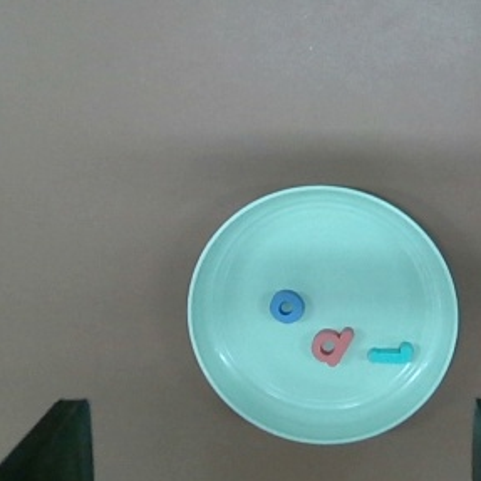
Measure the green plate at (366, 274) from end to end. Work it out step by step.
True size ≈ 19.6 cm
Endpoints: (188, 315), (456, 315)
Size in pixels = 456 − 188 = 268 px
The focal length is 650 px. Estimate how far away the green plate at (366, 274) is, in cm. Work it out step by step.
Distance = focal length × true size ÷ size in pixels = 650 × 19.6 ÷ 268 = 47.5 cm
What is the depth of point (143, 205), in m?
0.498
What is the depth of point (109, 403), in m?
0.523
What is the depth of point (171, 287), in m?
0.505
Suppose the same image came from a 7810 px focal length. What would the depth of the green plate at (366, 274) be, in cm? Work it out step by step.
Distance = focal length × true size ÷ size in pixels = 7810 × 19.6 ÷ 268 = 571.2 cm
